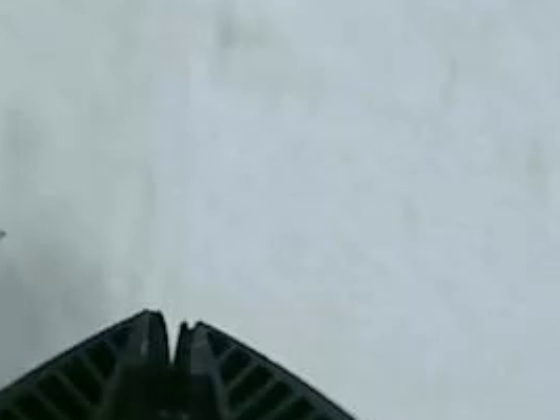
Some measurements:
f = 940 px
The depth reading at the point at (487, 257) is 7.4 in.
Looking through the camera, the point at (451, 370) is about 7.2 in away.
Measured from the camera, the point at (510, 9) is 7.6 in away.
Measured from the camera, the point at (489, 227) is 7.4 in away.
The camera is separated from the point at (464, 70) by 7.4 in.
